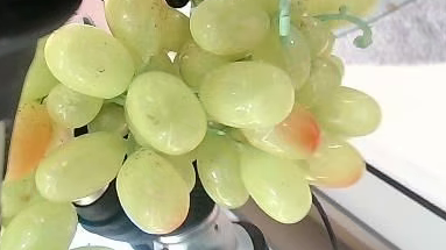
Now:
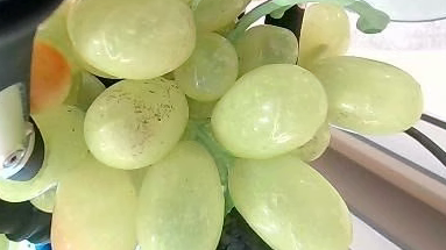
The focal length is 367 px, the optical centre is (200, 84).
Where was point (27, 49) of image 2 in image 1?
on the gripper
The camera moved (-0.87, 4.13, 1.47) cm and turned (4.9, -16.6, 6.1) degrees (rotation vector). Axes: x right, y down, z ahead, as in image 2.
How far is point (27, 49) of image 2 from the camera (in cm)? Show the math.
In image 1: it moves with the camera, so can't triangulate
Depth by eye ≈ 6.2 cm
